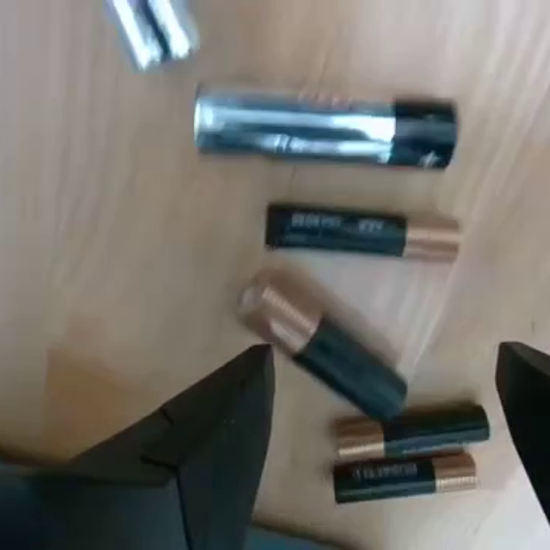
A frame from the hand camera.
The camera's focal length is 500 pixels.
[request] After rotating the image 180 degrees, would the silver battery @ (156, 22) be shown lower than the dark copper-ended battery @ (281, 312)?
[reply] yes
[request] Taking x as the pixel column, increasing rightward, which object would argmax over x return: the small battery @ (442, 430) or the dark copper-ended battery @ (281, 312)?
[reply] the small battery
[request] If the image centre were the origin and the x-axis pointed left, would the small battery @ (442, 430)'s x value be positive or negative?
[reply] negative
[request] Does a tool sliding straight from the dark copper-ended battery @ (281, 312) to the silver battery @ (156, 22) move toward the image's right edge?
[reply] no
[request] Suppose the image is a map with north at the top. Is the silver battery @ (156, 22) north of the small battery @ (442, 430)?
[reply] yes
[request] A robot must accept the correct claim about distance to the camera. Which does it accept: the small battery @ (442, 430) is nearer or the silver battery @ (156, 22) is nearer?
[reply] the silver battery is nearer
